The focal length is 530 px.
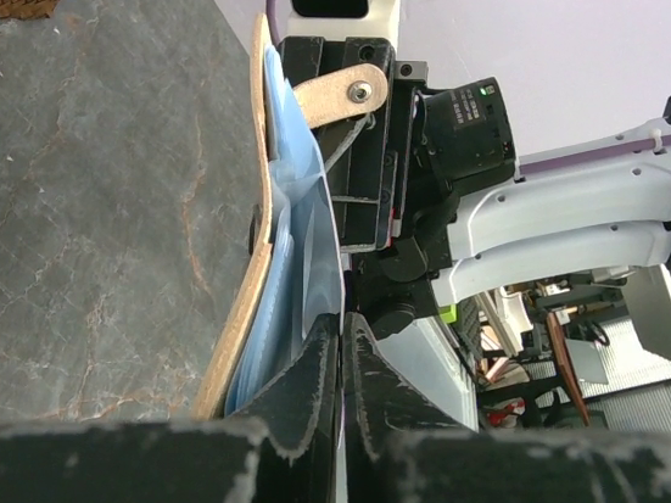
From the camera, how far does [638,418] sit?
153.97 inches

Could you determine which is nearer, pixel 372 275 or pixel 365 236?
pixel 365 236

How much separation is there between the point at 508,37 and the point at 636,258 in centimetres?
34.9

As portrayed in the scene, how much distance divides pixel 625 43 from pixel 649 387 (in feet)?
13.768

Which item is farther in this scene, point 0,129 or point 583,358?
point 583,358

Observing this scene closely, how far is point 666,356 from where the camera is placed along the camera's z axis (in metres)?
1.001

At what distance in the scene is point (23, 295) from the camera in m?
0.285

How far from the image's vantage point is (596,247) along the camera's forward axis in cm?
40.1

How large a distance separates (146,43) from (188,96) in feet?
0.183

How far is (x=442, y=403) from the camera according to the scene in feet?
2.777

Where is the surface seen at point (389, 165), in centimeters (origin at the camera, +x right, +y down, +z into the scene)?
(2.6, -4.3, 26.0)

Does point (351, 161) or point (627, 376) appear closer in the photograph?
point (351, 161)

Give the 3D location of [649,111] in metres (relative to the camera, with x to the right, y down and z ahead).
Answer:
(0.402, -0.179, 0.659)

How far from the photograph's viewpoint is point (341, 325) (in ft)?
0.428

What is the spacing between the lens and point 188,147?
46.6 cm

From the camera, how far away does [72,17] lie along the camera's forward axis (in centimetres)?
39.3

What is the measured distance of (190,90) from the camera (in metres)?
0.503

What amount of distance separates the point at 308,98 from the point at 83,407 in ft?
0.691

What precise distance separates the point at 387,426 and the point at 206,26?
1.930 feet

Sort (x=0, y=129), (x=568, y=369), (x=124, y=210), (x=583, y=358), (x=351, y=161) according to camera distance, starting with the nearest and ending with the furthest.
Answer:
(x=351, y=161)
(x=0, y=129)
(x=124, y=210)
(x=568, y=369)
(x=583, y=358)

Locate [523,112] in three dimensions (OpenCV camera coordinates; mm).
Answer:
(245, -181, 681)

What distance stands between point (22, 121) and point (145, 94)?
130 mm

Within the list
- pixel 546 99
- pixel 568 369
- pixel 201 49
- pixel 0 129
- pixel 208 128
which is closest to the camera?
pixel 0 129
